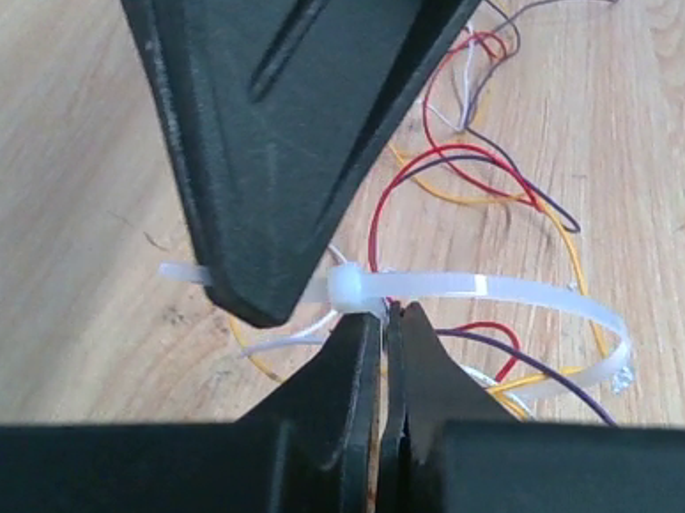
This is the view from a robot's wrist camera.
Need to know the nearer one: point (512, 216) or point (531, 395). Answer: Point (531, 395) is closest.
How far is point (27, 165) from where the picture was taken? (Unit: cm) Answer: Close to 34.9 centimetres.
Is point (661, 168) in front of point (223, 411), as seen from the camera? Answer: no
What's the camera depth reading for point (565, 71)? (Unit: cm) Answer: It's 40.9 centimetres away.
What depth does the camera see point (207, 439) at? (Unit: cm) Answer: Depth: 3.5 centimetres.
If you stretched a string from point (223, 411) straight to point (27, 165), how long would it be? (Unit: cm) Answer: Close to 17.4 centimetres.
